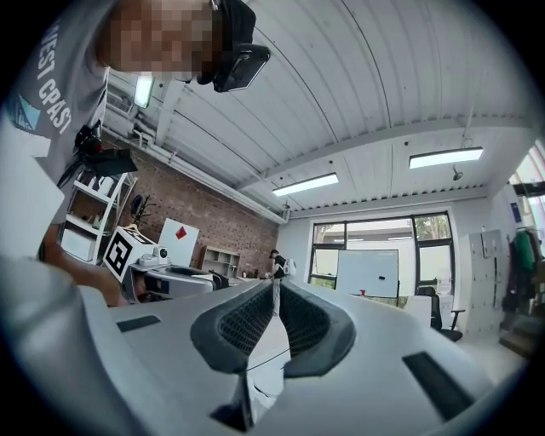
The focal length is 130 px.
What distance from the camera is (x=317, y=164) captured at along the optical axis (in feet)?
6.639

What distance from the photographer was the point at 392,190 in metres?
2.083

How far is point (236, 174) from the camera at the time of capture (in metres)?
2.711

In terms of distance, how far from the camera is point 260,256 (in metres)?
3.623

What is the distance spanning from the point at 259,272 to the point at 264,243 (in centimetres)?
83.2

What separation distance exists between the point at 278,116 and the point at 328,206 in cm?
259.7

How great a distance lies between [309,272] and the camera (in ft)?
10.925

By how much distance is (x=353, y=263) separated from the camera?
2272 millimetres

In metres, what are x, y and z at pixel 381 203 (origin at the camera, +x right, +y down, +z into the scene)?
(2.456, -0.320, 2.440)

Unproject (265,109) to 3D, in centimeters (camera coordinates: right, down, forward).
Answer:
(-10.0, -132.3, 129.9)

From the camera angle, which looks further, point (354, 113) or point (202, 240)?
point (202, 240)

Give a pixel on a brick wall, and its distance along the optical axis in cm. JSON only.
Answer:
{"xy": [204, 218], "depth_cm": 253.1}

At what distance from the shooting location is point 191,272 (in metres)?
0.203

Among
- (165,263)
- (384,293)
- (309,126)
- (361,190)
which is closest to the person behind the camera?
(165,263)

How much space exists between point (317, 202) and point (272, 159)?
67.97 inches

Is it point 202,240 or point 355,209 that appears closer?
point 202,240

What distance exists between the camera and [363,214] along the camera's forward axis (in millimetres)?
2764

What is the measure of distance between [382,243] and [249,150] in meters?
3.520
